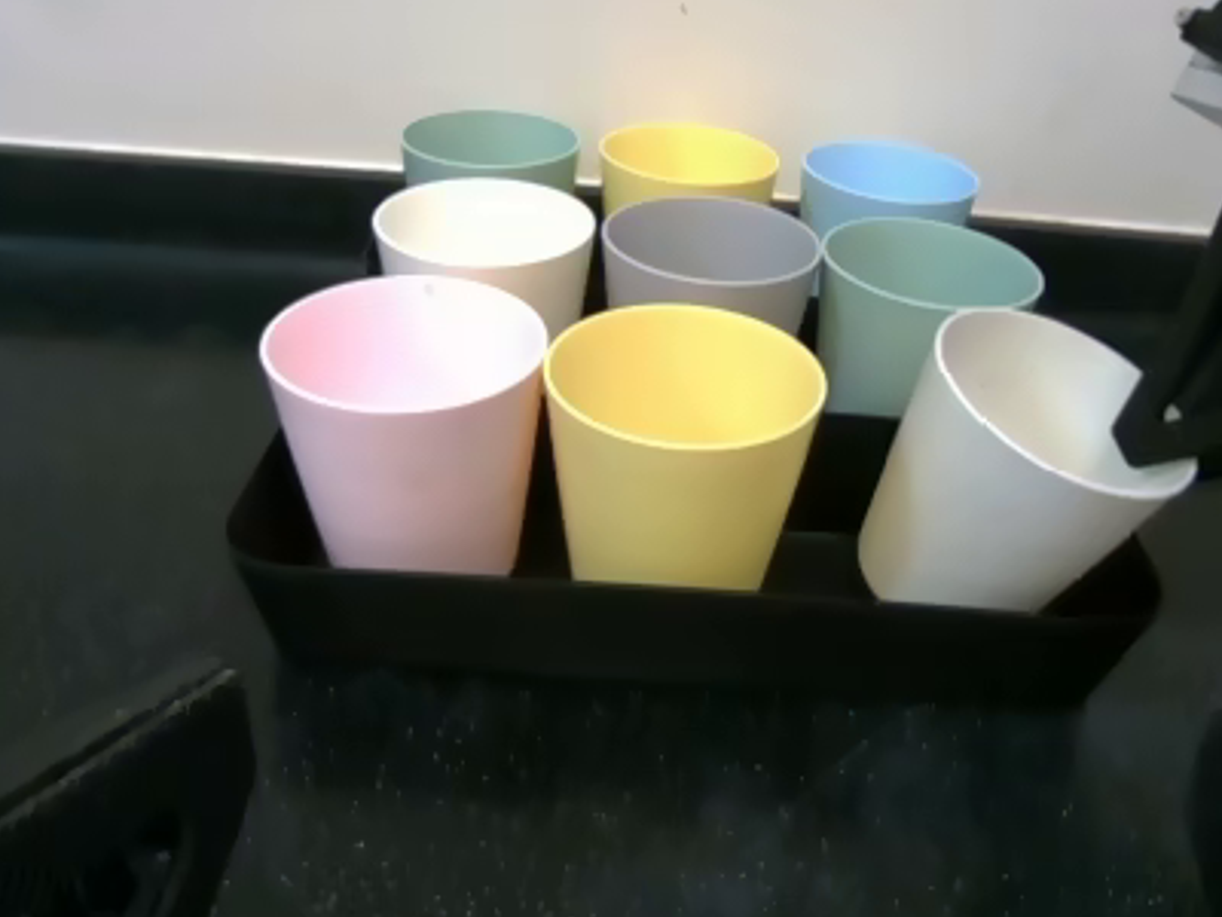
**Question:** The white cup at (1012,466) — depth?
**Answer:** Approximately 24.5 cm.

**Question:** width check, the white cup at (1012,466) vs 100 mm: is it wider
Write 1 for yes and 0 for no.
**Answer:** 0

